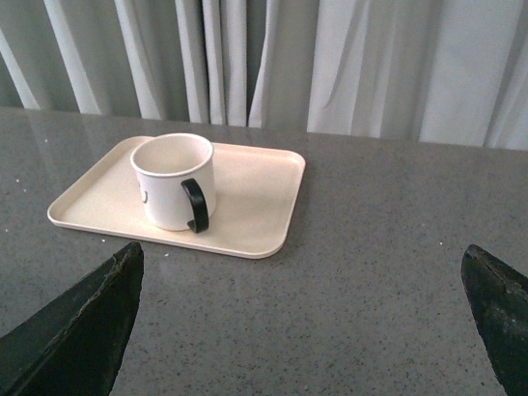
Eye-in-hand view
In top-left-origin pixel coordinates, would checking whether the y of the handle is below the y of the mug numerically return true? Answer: No
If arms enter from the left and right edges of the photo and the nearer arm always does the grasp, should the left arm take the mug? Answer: Yes
